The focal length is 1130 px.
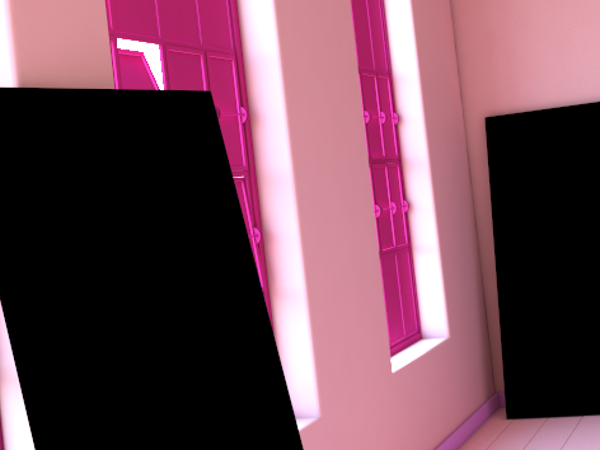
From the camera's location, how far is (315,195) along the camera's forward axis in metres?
5.66

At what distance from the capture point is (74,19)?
151 inches

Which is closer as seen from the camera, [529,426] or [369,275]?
[369,275]

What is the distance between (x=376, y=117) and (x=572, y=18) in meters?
1.96

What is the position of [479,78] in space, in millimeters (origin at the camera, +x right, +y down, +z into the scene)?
(1365, -1113, 8443)

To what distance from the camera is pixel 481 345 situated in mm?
8315

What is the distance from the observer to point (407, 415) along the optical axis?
663 cm

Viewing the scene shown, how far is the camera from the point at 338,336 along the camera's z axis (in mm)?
5762

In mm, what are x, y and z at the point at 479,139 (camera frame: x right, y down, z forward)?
(1367, -651, 8475)

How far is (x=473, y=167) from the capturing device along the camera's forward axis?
27.9ft

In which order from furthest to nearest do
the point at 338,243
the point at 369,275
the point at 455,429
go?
1. the point at 455,429
2. the point at 369,275
3. the point at 338,243

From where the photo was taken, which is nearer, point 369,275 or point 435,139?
point 369,275

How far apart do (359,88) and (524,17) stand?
8.00 ft

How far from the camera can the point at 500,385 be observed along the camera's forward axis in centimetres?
855

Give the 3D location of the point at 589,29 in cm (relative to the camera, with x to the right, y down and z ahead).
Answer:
(212, -143, 809)

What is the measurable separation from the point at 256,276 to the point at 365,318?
204 centimetres

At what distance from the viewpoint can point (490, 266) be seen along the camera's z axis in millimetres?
8513

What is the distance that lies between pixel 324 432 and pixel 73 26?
2505 mm

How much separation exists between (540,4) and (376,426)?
12.1 feet

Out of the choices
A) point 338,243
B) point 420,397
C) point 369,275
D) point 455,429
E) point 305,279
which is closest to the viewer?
point 305,279

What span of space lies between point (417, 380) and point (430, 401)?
10.5 inches

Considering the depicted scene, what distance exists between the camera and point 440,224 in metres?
7.64

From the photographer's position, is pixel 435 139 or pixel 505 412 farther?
pixel 505 412
